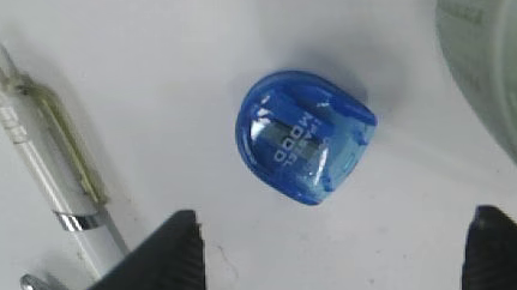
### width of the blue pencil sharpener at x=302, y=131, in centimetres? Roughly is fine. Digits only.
4

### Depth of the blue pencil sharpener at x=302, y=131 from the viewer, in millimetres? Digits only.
178

